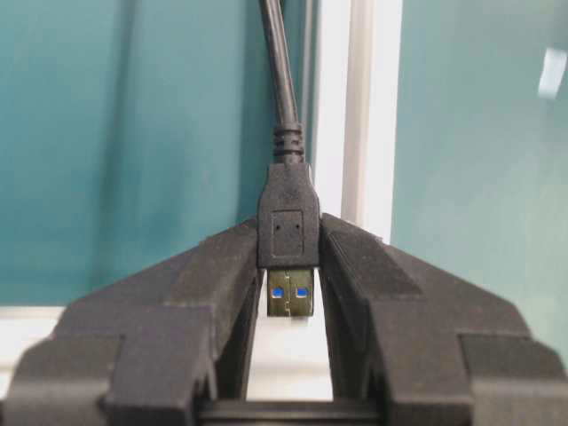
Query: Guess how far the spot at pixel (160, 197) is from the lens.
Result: 20.2 cm
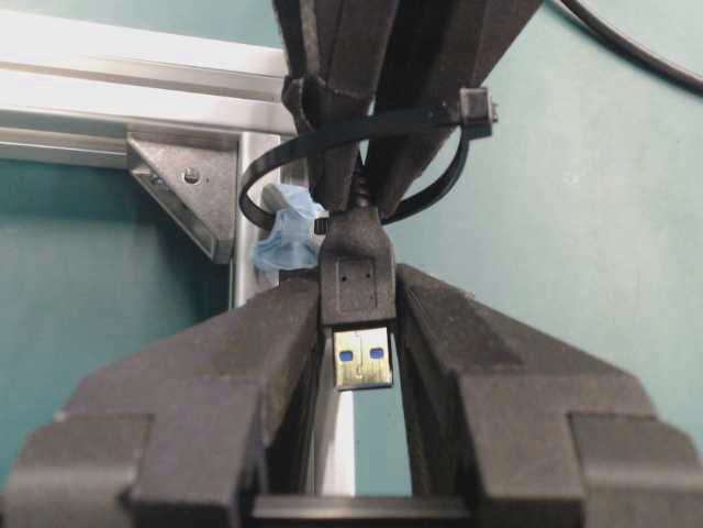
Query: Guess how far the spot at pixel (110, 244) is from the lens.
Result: 20.0 cm
